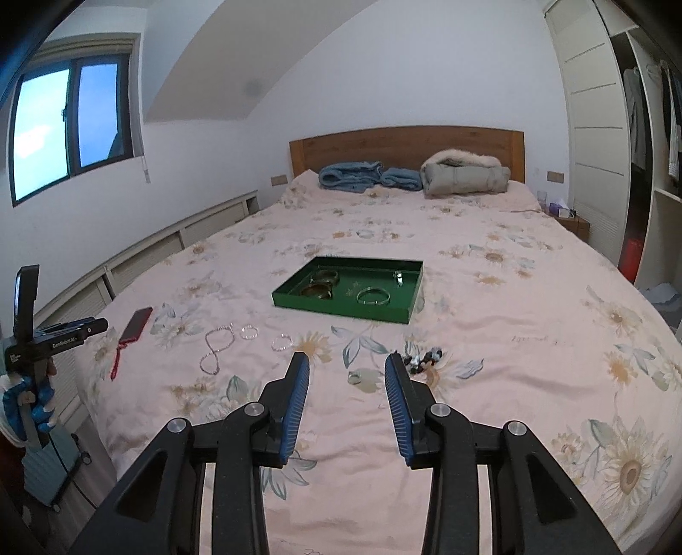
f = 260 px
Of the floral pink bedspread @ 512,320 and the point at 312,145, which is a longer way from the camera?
point at 312,145
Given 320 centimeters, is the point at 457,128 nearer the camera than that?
Yes.
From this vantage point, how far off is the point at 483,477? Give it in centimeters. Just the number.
20.3
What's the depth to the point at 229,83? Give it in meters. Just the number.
1.335
